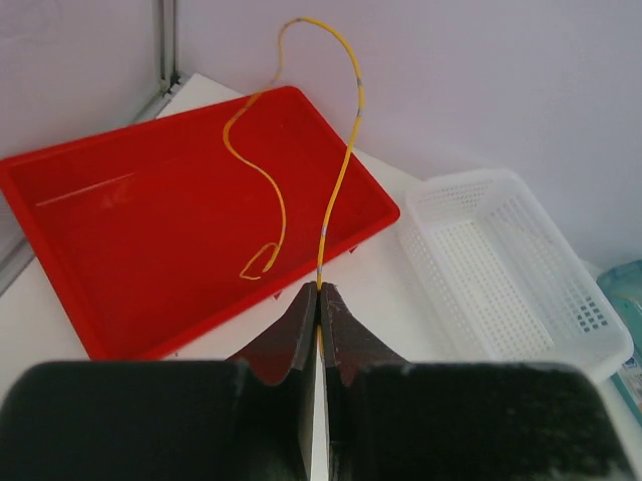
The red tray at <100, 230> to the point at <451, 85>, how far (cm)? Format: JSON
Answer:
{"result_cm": 55.3}
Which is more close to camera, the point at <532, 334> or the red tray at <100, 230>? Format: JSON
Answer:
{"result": "red tray at <100, 230>"}
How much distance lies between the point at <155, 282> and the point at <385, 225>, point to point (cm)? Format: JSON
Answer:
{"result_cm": 32.6}
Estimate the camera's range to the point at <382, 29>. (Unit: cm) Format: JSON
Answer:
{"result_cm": 56.5}
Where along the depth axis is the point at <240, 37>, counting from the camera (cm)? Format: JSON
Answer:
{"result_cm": 65.9}
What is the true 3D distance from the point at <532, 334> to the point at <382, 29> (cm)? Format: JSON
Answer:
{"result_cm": 53.1}
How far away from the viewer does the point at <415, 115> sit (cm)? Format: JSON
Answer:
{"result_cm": 65.7}
